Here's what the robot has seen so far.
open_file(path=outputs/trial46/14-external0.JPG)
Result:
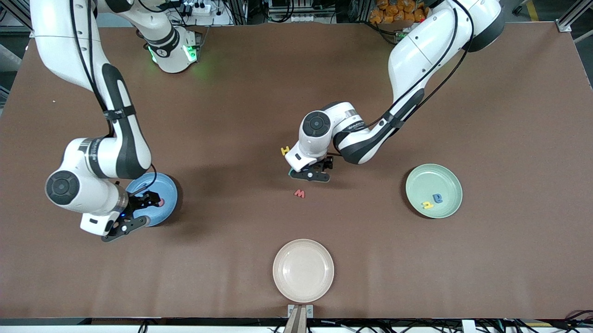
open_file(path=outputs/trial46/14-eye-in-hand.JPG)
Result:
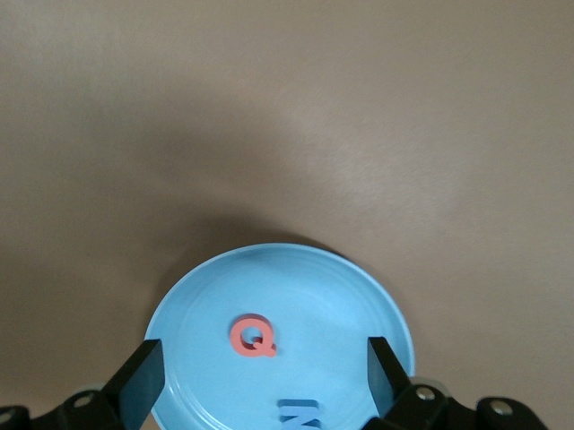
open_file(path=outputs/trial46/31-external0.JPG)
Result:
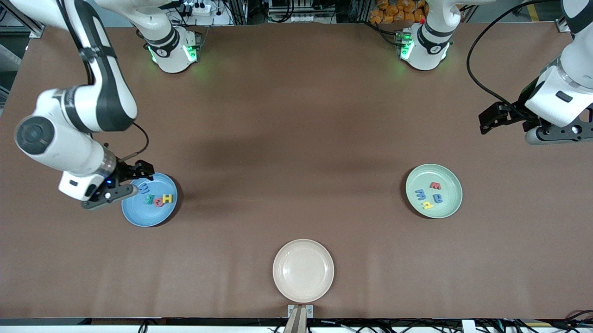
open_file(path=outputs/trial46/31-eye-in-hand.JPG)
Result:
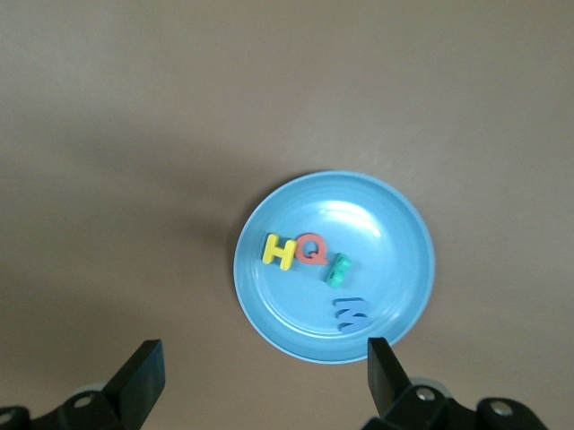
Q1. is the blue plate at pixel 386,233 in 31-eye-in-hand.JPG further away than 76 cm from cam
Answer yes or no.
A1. No.

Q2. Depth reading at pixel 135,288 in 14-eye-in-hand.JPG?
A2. 26.2 cm.

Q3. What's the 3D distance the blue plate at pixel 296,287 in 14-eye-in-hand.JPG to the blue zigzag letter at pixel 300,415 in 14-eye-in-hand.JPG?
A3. 10.5 cm.

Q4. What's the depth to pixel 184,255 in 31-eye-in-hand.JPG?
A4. 36.4 cm.

